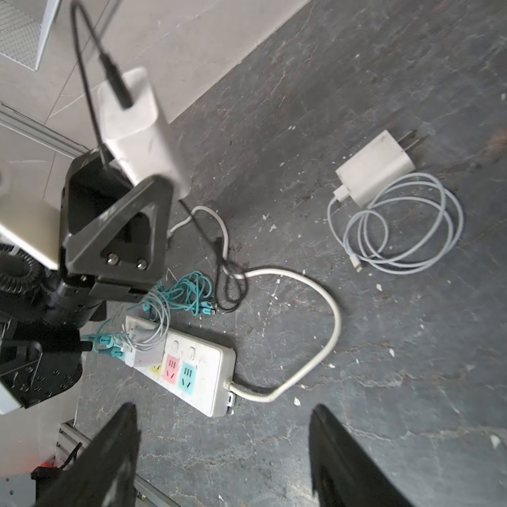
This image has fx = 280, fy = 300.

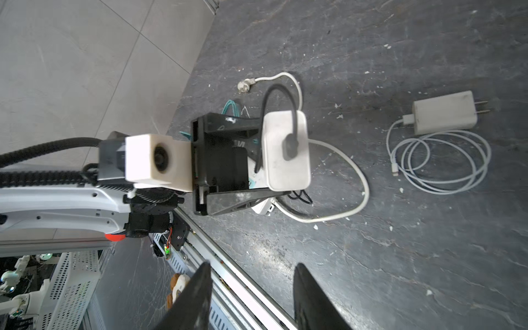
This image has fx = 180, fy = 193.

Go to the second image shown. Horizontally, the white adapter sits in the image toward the right.
